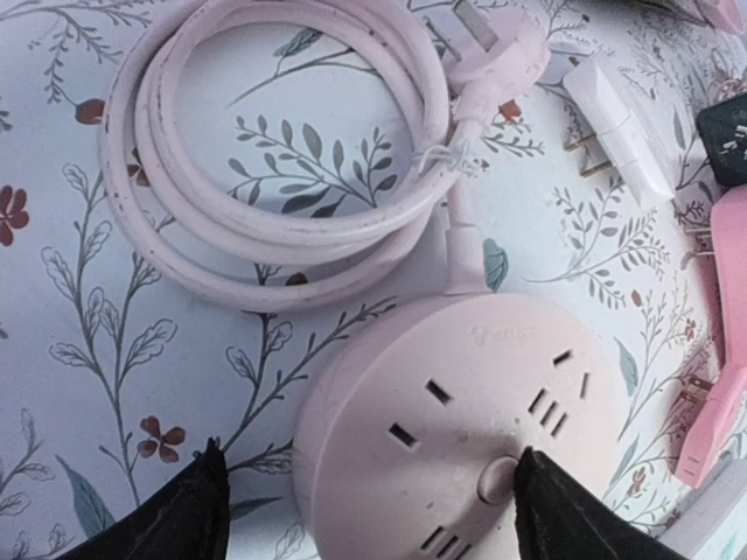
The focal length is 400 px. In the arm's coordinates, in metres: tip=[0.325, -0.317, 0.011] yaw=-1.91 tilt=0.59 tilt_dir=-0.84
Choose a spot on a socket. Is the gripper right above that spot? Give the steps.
Socket: pixel (421, 417)
Going straight down, the gripper lands at: (371, 476)
Error right in the image: about 0.008 m
Error up in the image: about 0.020 m
Image right, in the arm's axes = (cos(yaw), sin(yaw)) = (cos(-1.91), sin(-1.91)) = (-0.333, -0.943)
Image up, in the arm's axes = (-sin(yaw), cos(yaw)) = (0.943, -0.333)
Move = error right * image right + error up * image up = 0.008 * (-0.333, -0.943) + 0.020 * (0.943, -0.333) = (0.016, -0.014) m
New position = tip + move = (0.325, -0.317) + (0.016, -0.014) = (0.341, -0.331) m
Distance to move = sqrt(0.016^2 + (-0.014)^2) = 0.021 m
Lined up (within 0.02 m)? 0.021 >= 0.02, so no
